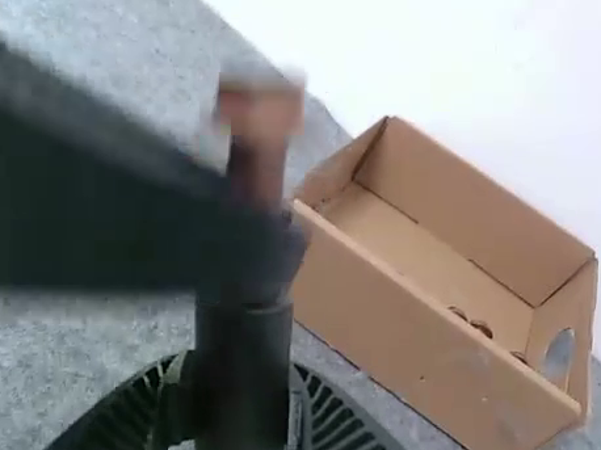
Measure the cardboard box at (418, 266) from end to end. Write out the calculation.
Actual size ≈ 19.9 cm
Edges: (304, 181), (588, 393)
Size in the image = √((588 - 304)² + (393 - 181)²) = 354 px
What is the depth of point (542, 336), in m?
0.423
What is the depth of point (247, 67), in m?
0.568
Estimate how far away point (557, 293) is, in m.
0.457
